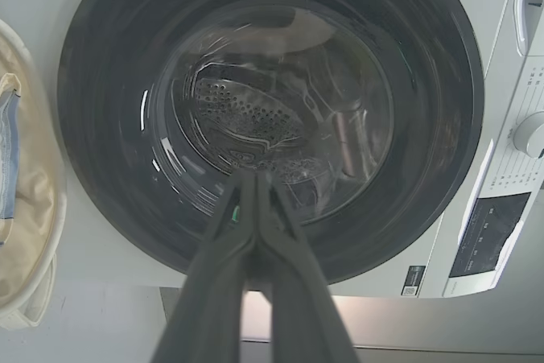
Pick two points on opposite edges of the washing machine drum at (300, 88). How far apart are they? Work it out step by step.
Real size ≈ 46.3 cm
Endpoints: (59, 70), (481, 102)
Size in the image = √((481 − 59)² + (102 − 70)²) = 423 px
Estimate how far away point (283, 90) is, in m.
0.516
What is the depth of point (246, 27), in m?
0.468
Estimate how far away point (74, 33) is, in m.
0.419
